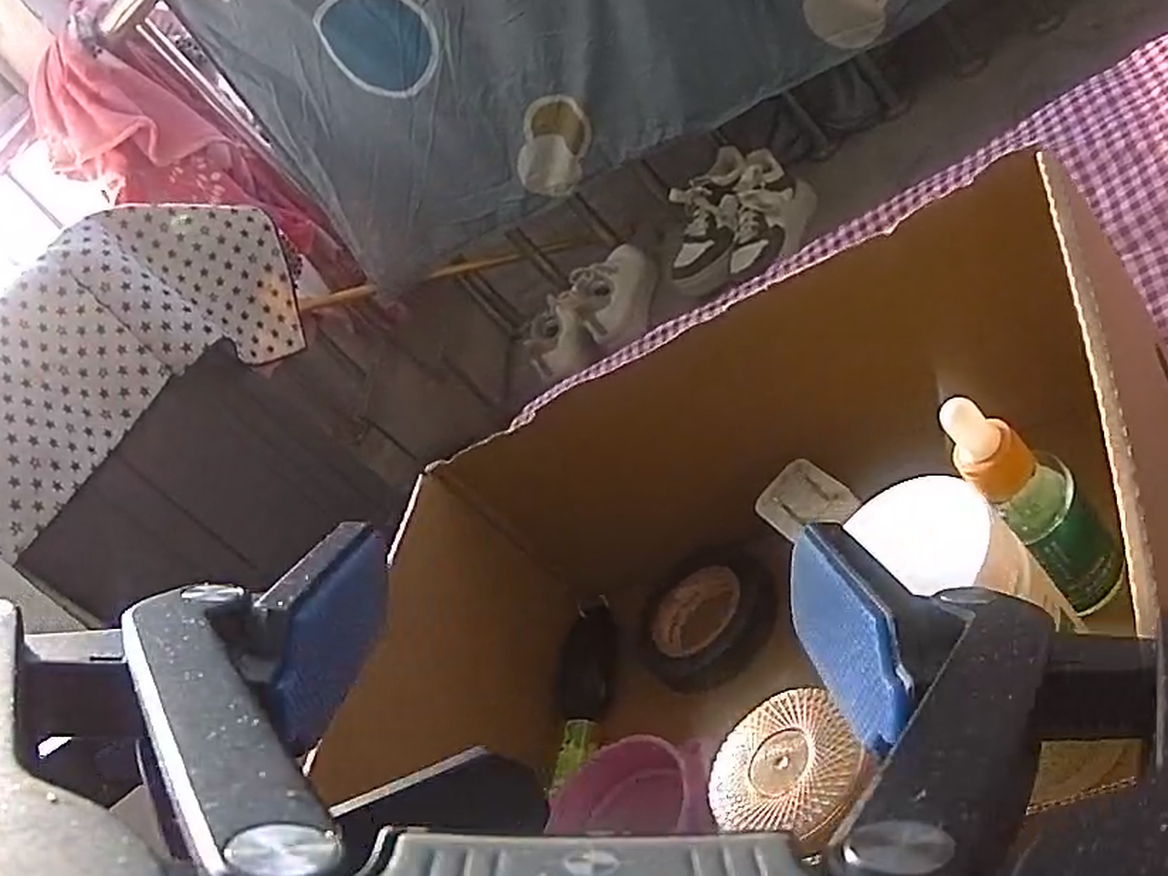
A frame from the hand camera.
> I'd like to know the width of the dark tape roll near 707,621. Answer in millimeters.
Approximately 60 mm.
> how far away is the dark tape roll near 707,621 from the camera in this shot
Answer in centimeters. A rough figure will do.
41 cm from the camera.
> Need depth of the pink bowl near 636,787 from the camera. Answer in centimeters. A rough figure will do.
Maybe 37 cm.
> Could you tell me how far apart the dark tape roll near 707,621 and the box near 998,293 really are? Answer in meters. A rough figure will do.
0.18 m or so.
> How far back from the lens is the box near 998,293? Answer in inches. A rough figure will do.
13 in, roughly.
